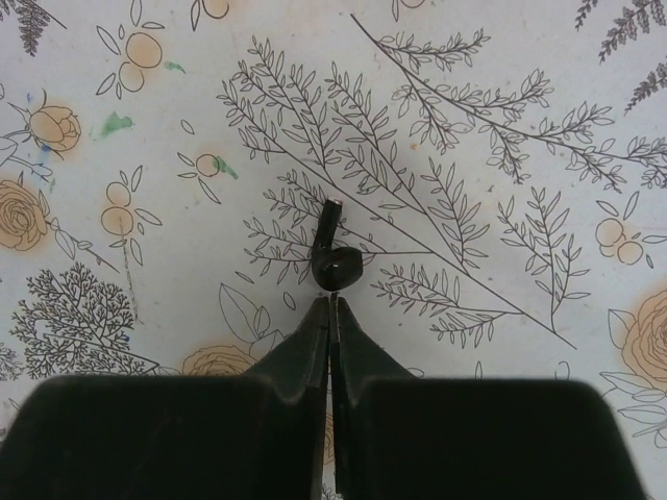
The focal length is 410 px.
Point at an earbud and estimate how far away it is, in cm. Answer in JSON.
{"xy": [337, 268], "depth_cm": 14.1}
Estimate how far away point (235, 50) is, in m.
0.14
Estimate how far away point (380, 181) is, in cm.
14.1
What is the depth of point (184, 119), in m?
0.14
